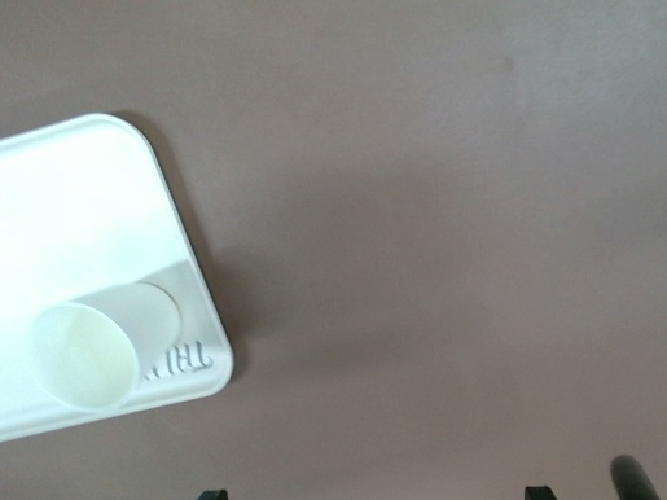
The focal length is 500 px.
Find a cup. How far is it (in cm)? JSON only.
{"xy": [93, 343], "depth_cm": 36.0}
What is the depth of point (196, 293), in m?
0.385
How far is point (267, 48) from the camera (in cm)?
33.0
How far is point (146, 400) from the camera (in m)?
0.416
